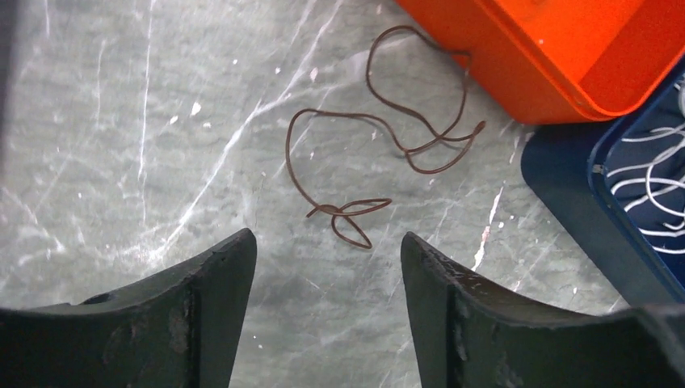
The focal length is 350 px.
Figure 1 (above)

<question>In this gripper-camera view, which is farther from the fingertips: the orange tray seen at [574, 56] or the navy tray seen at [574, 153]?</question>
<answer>the orange tray</answer>
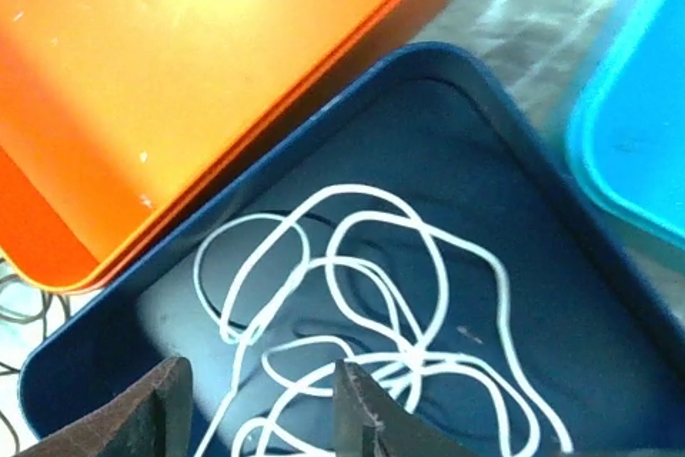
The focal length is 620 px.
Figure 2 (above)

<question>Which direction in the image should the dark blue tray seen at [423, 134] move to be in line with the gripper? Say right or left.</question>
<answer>left</answer>
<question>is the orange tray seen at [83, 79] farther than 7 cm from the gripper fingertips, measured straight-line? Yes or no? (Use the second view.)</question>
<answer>yes</answer>
